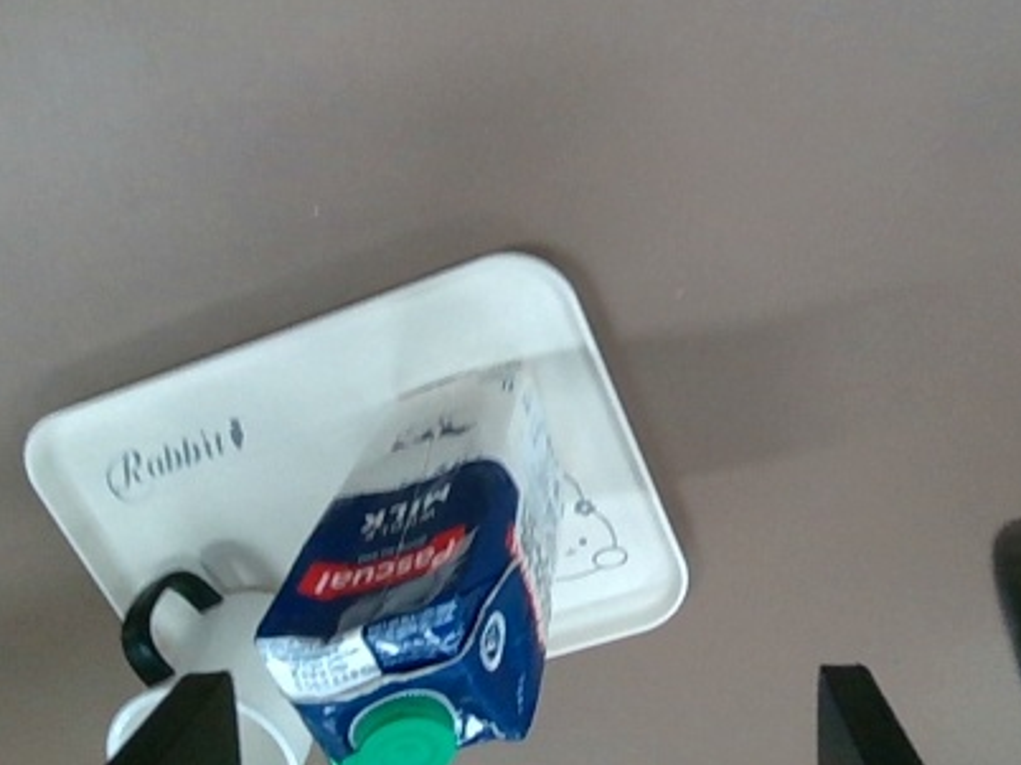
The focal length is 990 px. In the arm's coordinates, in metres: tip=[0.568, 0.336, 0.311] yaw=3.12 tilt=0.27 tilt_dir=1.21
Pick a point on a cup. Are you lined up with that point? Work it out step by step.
Cup: pixel (212, 639)
Spot straight below the gripper: (625, 205)
Offset right in the picture ≈ -0.205 m
Offset up in the picture ≈ -0.211 m
Picture right, in the arm's axes = (cos(yaw), sin(yaw)) = (cos(3.12), sin(3.12)) = (-1.000, 0.022)
Picture up, in the arm's axes = (-sin(yaw), cos(yaw)) = (-0.022, -1.000)
Move = offset right × picture right + offset up × picture up = -0.205 × (-1.000, 0.022) + (-0.211) × (-0.022, -1.000) = (0.210, 0.206) m
Goal = tip + move = (0.568, 0.336) + (0.210, 0.206) = (0.778, 0.542) m
Distance to move = √(0.210² + 0.206²) = 0.294 m
Lined up (within 0.02 m)? 0.294 ≥ 0.02, so no
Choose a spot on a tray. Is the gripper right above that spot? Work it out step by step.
Tray: pixel (206, 466)
Spot straight below the gripper: (625, 205)
Offset right in the picture ≈ -0.215 m
Offset up in the picture ≈ -0.136 m
Picture right, in the arm's axes = (cos(yaw), sin(yaw)) = (cos(3.12), sin(3.12)) = (-1.000, 0.022)
Picture up, in the arm's axes = (-sin(yaw), cos(yaw)) = (-0.022, -1.000)
Move = offset right × picture right + offset up × picture up = -0.215 × (-1.000, 0.022) + (-0.136) × (-0.022, -1.000) = (0.218, 0.131) m
Goal = tip + move = (0.568, 0.336) + (0.218, 0.131) = (0.786, 0.467) m
Distance to move = √(0.218² + 0.131²) = 0.254 m
Lined up (within 0.02 m)? 0.254 ≥ 0.02, so no
